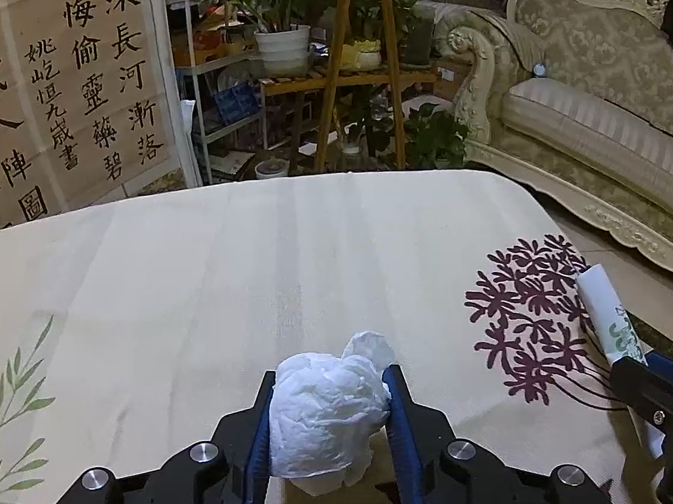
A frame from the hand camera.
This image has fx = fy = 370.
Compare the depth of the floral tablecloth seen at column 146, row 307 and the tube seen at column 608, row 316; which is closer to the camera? The tube.
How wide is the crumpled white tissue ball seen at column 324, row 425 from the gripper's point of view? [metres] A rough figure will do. 0.03 metres.
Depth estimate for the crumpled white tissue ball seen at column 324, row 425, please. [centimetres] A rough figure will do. 9 centimetres.
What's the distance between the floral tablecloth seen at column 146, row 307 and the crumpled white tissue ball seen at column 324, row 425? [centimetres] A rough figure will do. 13 centimetres.
